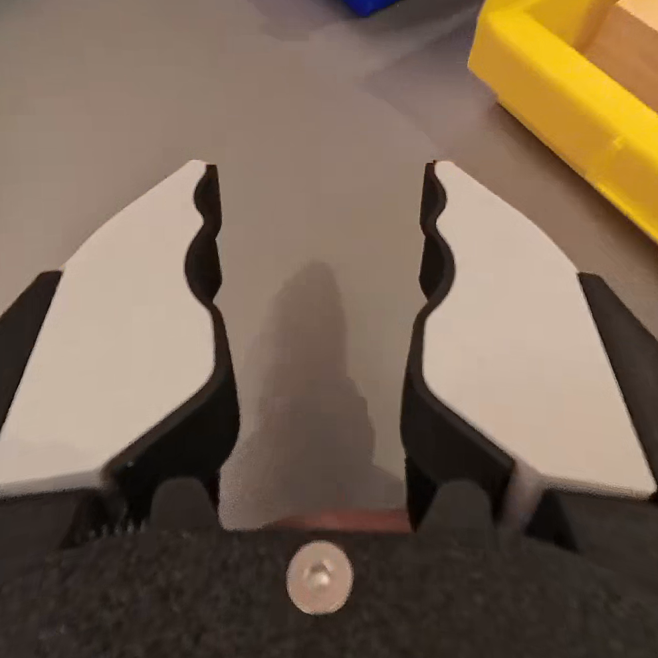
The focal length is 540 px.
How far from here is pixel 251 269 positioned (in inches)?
7.63

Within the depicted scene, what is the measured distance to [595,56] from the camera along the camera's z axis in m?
0.21

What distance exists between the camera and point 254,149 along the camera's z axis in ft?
0.68

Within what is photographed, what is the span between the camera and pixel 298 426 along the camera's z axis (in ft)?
0.59

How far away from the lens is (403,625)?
0.176ft

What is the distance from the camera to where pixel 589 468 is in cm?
6.8

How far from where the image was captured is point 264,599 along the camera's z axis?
0.06 m

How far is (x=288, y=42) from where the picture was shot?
0.737ft

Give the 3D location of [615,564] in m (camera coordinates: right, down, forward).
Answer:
(0.029, 0.022, 0.061)

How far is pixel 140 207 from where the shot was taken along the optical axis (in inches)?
4.03
